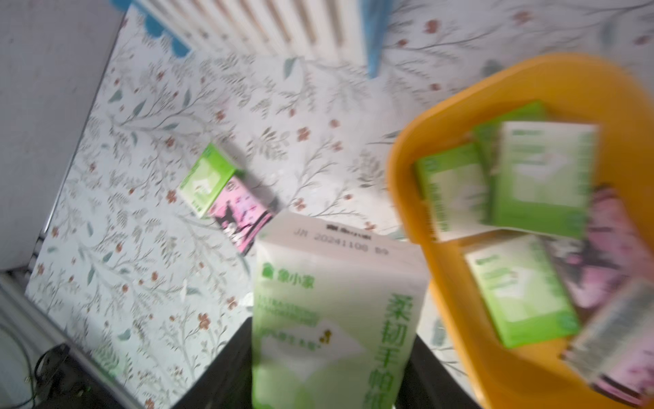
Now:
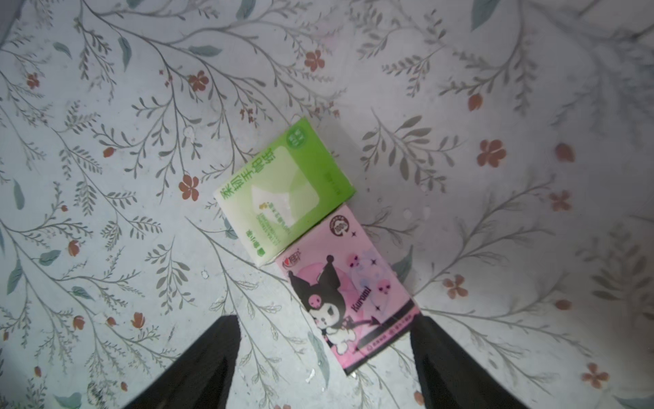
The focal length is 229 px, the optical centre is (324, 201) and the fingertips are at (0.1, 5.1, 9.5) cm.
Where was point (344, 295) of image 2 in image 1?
[235, 216]
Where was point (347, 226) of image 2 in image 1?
[234, 185]
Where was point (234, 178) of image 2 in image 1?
[184, 179]
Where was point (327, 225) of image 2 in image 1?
[225, 187]
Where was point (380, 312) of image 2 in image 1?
[252, 219]
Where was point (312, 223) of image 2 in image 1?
[219, 189]
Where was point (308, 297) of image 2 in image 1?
[221, 223]
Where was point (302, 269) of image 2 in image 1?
[217, 211]
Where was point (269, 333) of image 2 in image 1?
[218, 259]
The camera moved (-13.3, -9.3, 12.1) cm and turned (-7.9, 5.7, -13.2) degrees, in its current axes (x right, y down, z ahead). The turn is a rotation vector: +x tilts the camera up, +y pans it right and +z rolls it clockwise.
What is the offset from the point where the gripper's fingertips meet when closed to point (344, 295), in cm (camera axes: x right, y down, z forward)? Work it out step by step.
Same point in image 1: (235, 216)
Lens distortion: small
Without the rotation = (235, 216) rotated by (7.9, -5.7, 13.2) degrees = (210, 160)
Parallax in y = 160 − 295 = -135 px
Pixels from centre = 160 − 201 = -41 px
Depth = (focal length × move down − pixels from centre × move ahead) / parallax = (229 × (-9.3) − (-41) × 12.1) / (-135) = (-2129.7 − (-496.1)) / (-135) = -1633.6 / (-135) = 12.1 cm
Right of the camera ≈ 1.1 cm
Down from the camera ≈ 4.7 cm
From the fingertips = (right, down, depth) − fingertips = (1.1, 4.7, 12.1) − (0.1, 5.1, 9.5) = (1.0, -0.4, 2.6) cm
Between the fingers? no
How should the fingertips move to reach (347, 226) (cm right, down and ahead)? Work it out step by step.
Same point in image 1: (234, 185)
Lens distortion: small
Without the rotation = (234, 185) rotated by (7.9, -5.7, 13.2) degrees = (214, 127)
Parallax in x = 214 − 347 = -133 px
Pixels from centre = 214 − 324 = -110 px
Depth = (focal length × move right − pixels from centre × move ahead) / parallax = (229 × (-13.3) − (-110) × 12.1) / (-133) = (-3045.7 − (-1331)) / (-133) = -1714.7 / (-133) = 12.9 cm
Right of the camera = (x − centre x) × depth / focal length = (347 − 324) × 12.9 / 229 = 1.3 cm
Down from the camera = (y − centre y) × depth / focal length = (226 − 201) × 12.9 / 229 = 1.4 cm
From the fingertips = (right, down, depth) − fingertips = (1.3, 1.4, 12.9) − (0.1, 5.1, 9.5) = (1.2, -3.7, 3.4) cm
Between the fingers? no
